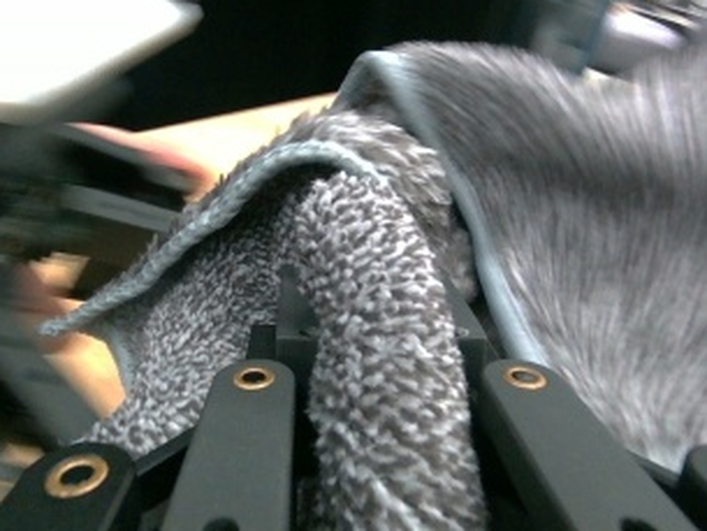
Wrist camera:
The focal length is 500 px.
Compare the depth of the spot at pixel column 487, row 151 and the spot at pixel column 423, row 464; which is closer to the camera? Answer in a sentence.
In the depth comparison of the spot at pixel column 487, row 151 and the spot at pixel column 423, row 464, the closer one is the spot at pixel column 423, row 464.
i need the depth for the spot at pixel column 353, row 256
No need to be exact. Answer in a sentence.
The spot at pixel column 353, row 256 sits 78 millimeters from the camera.
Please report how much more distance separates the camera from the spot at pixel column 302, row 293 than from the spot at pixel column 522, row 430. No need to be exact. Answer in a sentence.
The spot at pixel column 302, row 293 is farther from the camera than the spot at pixel column 522, row 430 by 23 millimeters.
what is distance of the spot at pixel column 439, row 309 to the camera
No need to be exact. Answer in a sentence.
The camera is separated from the spot at pixel column 439, row 309 by 73 millimeters.
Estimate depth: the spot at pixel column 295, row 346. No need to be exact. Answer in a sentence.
The camera sees the spot at pixel column 295, row 346 at a depth of 76 millimeters.
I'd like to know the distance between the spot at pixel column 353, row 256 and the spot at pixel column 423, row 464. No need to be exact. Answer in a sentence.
The spot at pixel column 353, row 256 and the spot at pixel column 423, row 464 are 31 millimeters apart.
